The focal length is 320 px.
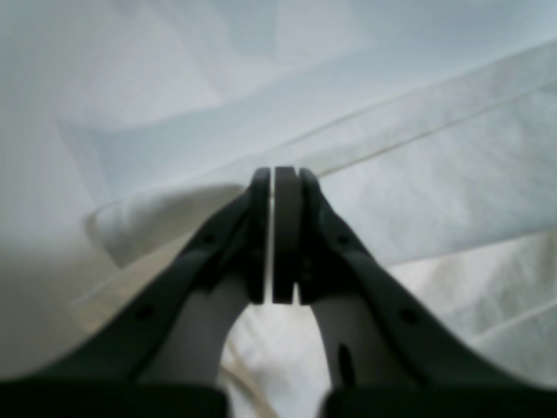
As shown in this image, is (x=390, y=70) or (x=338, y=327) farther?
(x=390, y=70)

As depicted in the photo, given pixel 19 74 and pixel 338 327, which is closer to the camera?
pixel 338 327

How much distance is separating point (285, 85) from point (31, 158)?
0.14 meters

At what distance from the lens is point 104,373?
0.163 feet

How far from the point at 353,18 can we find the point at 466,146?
0.266 feet

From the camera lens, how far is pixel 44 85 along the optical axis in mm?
166

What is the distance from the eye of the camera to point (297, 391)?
0.17m

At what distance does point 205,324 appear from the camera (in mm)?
76

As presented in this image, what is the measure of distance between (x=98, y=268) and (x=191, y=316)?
0.13m

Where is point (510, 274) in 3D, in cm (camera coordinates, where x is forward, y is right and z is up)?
(15.4, 11.4, -3.2)

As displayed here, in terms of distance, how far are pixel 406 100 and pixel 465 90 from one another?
0.03m

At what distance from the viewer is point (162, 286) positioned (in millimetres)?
69

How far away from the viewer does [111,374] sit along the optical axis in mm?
49

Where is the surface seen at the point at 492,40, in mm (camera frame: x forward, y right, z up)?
(138, 94, 74)

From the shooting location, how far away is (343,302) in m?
0.08

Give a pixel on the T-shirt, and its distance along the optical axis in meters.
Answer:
[422, 175], 0.154 meters

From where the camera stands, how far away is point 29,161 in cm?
17.3
